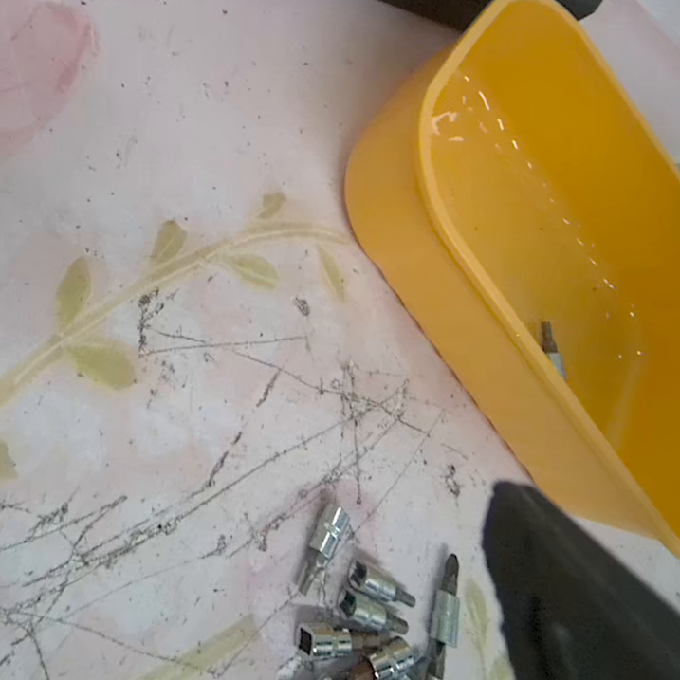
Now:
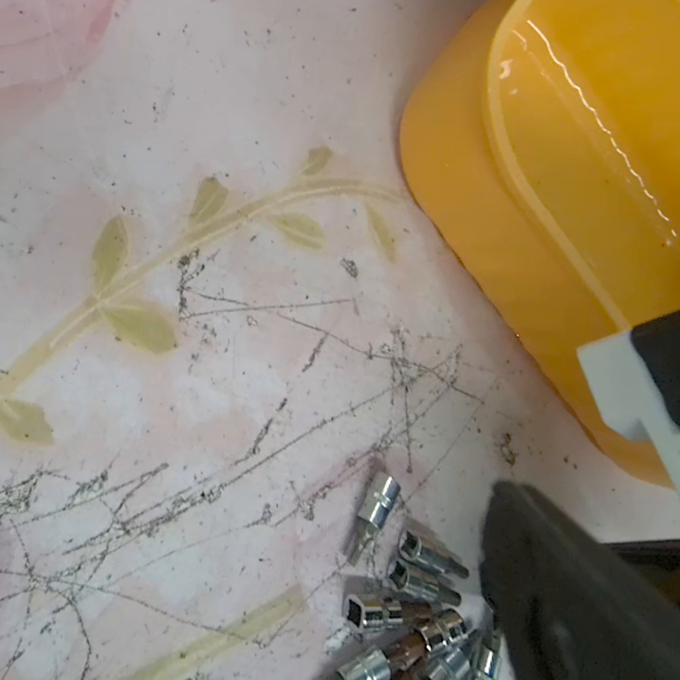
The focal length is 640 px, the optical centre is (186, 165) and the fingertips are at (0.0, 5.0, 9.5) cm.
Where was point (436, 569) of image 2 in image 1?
[384, 598]
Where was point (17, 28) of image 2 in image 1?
out of view
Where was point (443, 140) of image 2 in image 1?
[382, 189]
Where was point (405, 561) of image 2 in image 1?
[354, 591]
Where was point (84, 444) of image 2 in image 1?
[46, 477]
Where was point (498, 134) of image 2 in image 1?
[429, 184]
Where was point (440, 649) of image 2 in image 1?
[388, 676]
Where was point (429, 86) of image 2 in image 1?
[371, 138]
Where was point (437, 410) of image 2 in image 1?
[385, 443]
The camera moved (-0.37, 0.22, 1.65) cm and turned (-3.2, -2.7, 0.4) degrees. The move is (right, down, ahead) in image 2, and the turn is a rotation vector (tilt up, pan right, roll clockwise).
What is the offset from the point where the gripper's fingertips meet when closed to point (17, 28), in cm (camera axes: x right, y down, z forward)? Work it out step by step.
Same point in image 1: out of view, so can't triangulate
Estimated depth ≈ 23.4 cm
Right of the camera ≈ -6.2 cm
Down from the camera ≈ -4.7 cm
Offset = (right, down, depth) - fingertips = (-6.2, -4.7, 23.4) - (0.0, 5.0, 9.5) = (-6.2, -9.7, 13.9) cm
Between the fingers? no
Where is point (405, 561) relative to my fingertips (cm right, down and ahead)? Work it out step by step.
Same point in image 1: (354, 591)
Lens distortion: small
With the camera's turn undone = (354, 591) rotated by (3.2, 2.7, -0.4) degrees = (383, 545)
Parallax in x = 383 - 405 = -22 px
Pixels from centre = 383 - 186 = 197 px
Depth = (focal length * move right - pixels from centre * move ahead) / parallax = (640 * (-0.37) - 197 * 1.65) / (-22) = (-236.8 - 325.05) / (-22) = -561.85 / (-22) = 25.5 cm
Right of the camera ≈ 8.8 cm
Down from the camera ≈ 14.8 cm
Offset = (right, down, depth) - fingertips = (8.8, 14.8, 25.5) - (0.0, 5.0, 9.5) = (8.8, 9.8, 16.0) cm
Between the fingers? no
